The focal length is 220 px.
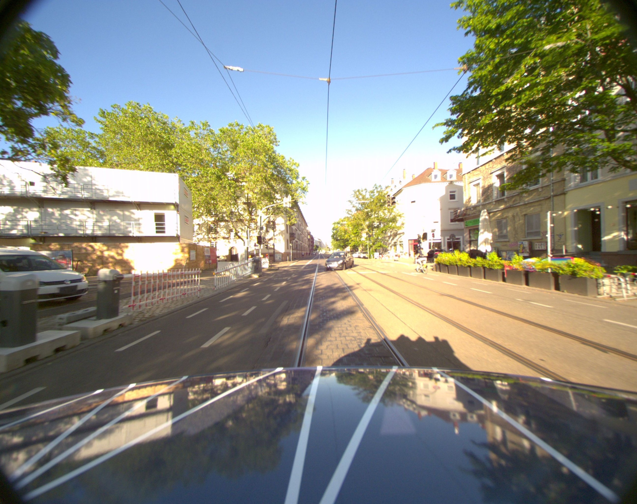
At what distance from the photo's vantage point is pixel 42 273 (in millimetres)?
7206

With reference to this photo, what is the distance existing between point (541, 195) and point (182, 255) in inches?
1050

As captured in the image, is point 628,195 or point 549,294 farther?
point 628,195

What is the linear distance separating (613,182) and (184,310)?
20176 mm

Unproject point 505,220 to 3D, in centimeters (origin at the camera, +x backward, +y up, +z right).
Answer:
(-1777, 273, 1474)

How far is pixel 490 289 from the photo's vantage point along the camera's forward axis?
8862 millimetres

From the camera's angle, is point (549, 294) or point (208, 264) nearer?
point (549, 294)

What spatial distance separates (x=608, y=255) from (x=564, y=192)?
13.4 feet

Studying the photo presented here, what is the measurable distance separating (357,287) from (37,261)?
455 inches

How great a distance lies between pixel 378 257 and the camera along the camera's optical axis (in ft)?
133

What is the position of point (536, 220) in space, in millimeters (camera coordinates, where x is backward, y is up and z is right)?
(-15225, 2319, 14731)

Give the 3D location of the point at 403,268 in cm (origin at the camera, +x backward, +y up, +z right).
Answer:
(-1925, -123, 725)

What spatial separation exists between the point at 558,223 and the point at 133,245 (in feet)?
98.0

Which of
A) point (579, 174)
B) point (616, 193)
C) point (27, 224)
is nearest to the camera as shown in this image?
point (579, 174)

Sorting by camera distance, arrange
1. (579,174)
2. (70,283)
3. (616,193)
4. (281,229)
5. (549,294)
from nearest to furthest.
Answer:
(70,283) < (549,294) < (579,174) < (616,193) < (281,229)

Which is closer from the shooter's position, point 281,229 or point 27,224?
point 27,224

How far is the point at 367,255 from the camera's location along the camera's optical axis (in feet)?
138

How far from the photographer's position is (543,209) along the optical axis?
14570 millimetres

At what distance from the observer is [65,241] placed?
1748 centimetres

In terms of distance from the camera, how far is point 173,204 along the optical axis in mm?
19613

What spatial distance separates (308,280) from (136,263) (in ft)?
48.3

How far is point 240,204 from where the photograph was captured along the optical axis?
121ft

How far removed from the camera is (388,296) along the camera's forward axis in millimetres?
7874
